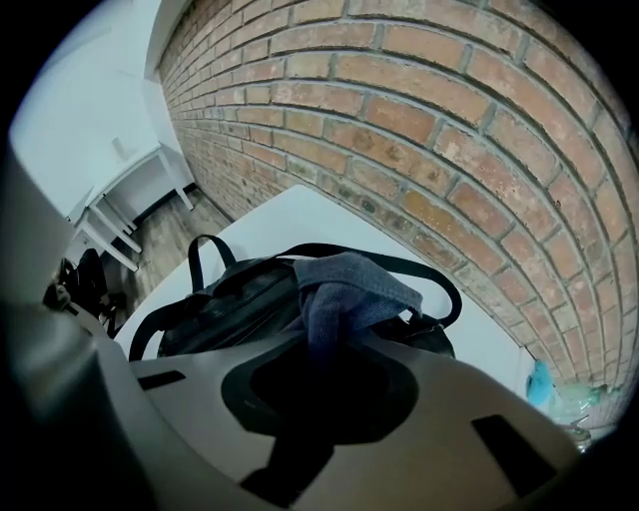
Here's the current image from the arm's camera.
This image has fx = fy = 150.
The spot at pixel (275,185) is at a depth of 47.7 cm.
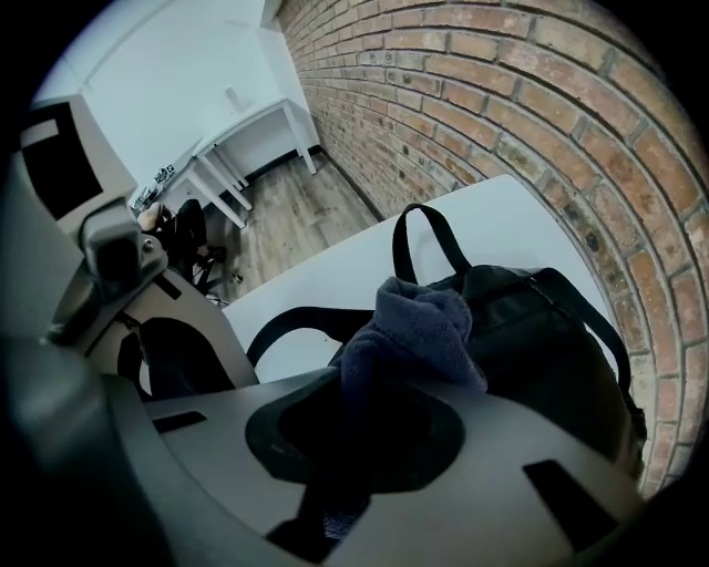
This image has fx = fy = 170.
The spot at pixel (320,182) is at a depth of 142.2 cm.
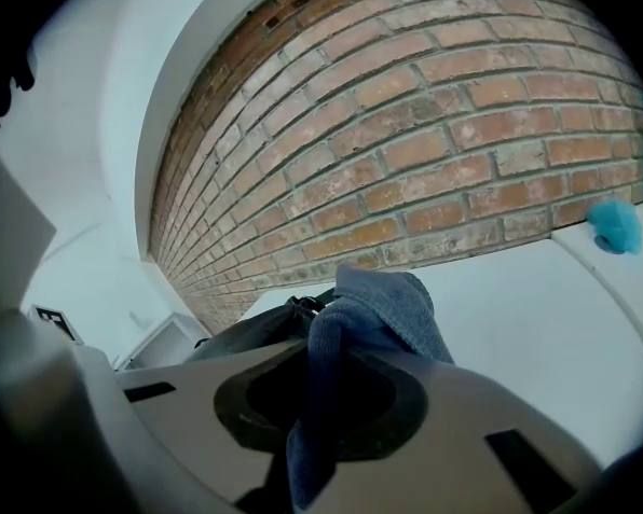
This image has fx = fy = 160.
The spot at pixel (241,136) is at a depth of 32.0 cm.
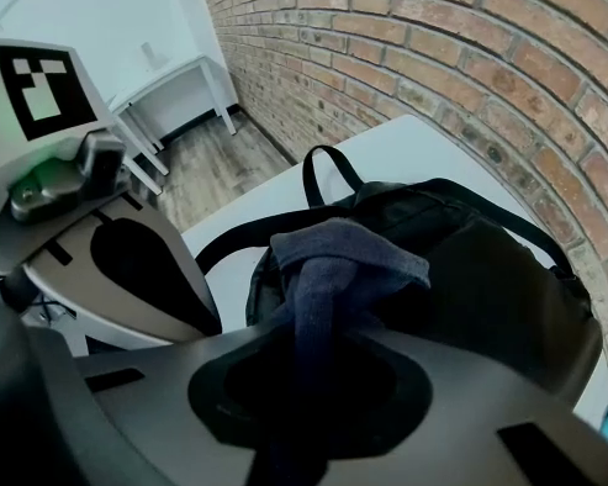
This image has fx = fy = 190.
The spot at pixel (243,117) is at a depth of 164.5 cm.
